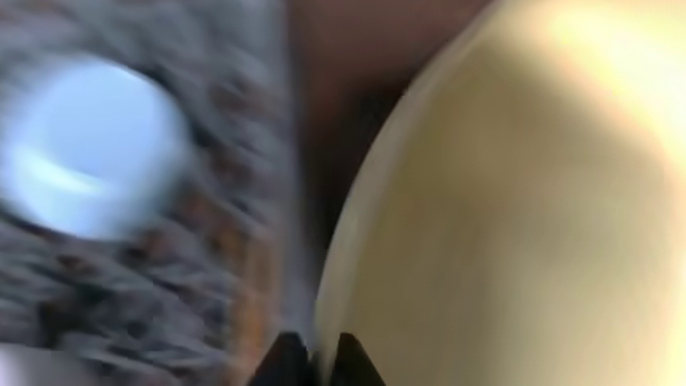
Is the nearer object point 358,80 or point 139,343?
point 139,343

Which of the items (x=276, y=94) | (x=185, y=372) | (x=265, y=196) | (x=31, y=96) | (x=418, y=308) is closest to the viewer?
(x=418, y=308)

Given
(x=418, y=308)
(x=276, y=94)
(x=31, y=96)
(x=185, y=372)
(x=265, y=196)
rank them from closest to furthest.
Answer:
(x=418, y=308), (x=31, y=96), (x=185, y=372), (x=265, y=196), (x=276, y=94)

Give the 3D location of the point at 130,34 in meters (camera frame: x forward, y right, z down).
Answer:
(0.420, -0.179, -0.133)

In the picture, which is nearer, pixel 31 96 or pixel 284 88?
pixel 31 96

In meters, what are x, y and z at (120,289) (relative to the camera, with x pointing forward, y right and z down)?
(0.341, -0.150, 0.065)

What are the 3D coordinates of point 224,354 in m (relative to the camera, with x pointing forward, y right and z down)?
(0.325, -0.075, 0.102)

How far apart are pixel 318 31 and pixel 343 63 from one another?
0.131 ft

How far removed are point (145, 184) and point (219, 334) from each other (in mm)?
106

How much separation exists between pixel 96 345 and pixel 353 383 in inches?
12.26

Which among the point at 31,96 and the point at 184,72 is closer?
the point at 31,96

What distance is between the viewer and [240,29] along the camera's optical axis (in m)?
0.415

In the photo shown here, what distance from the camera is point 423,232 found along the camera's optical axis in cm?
11.9

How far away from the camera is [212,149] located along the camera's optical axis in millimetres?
376

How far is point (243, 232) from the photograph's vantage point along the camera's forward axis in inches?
13.90

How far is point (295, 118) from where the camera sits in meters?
0.398

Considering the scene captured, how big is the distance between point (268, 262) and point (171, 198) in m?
0.085

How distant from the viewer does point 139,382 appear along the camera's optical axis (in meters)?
0.322

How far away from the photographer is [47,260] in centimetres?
35.2

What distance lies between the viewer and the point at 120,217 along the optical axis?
1.068 feet

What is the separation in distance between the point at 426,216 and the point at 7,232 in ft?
1.174

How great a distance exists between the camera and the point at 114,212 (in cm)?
31.4

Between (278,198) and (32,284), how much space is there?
0.180 metres
